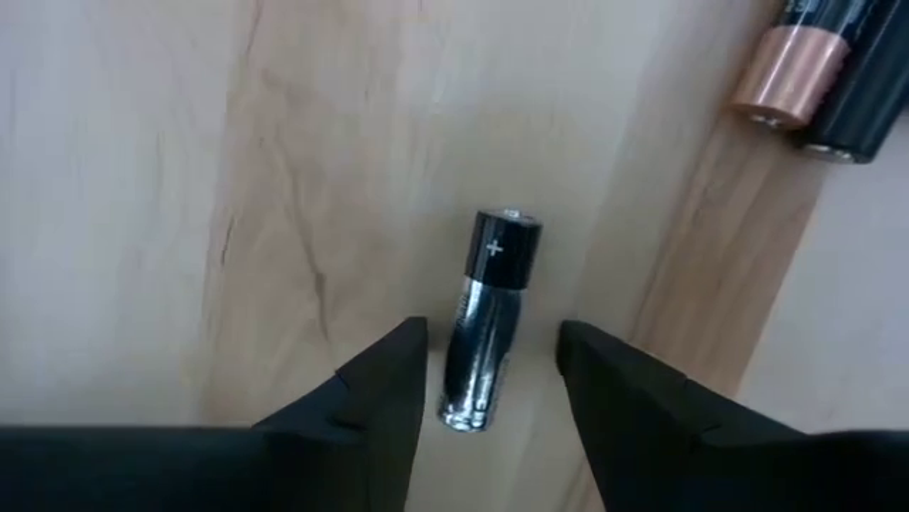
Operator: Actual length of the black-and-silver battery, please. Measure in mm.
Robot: 51 mm
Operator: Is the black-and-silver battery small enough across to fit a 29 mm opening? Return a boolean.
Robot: True
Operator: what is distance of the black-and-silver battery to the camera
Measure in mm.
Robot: 98 mm
